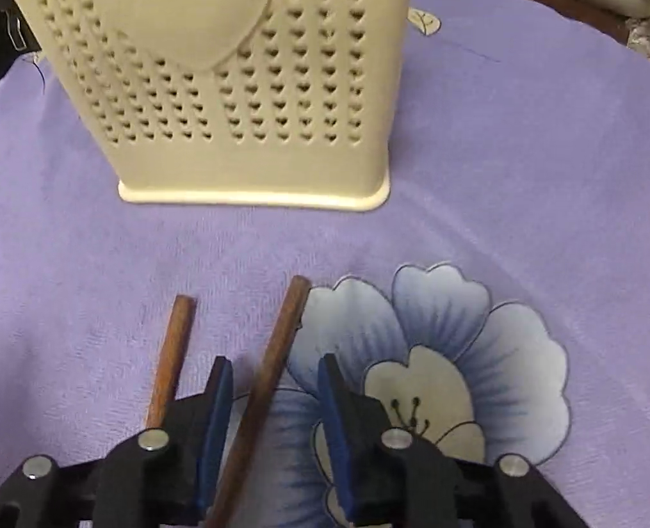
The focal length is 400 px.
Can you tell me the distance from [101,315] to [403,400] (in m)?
0.121

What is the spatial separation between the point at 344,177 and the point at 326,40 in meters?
0.062

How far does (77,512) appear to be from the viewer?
0.193ft

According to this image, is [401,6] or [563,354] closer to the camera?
[401,6]

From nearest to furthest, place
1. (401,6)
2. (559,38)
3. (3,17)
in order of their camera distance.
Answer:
(401,6) → (559,38) → (3,17)

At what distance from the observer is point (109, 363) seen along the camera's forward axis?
0.130m

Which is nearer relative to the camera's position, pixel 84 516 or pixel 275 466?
pixel 84 516

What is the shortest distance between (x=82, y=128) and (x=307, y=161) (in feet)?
0.564

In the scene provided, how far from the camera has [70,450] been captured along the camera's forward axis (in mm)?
110

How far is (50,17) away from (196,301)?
12.2 centimetres

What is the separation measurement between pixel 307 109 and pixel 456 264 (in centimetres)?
8.1

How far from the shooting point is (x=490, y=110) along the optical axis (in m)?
0.206

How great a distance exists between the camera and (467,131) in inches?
7.68

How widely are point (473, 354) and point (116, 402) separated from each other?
0.129 m

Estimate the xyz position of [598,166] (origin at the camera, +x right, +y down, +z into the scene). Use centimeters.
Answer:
(15.7, -5.4, 17.8)

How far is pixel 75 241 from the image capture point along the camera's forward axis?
6.40 inches

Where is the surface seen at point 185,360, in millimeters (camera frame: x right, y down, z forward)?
(-50, 35, 132)

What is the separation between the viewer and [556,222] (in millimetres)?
159

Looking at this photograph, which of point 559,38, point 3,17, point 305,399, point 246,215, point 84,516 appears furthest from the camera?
point 3,17

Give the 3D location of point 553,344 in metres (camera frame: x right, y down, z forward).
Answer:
(0.087, 0.029, 0.128)

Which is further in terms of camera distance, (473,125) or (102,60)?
(473,125)

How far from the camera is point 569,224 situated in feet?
0.516

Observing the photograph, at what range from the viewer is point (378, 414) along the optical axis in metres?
0.092
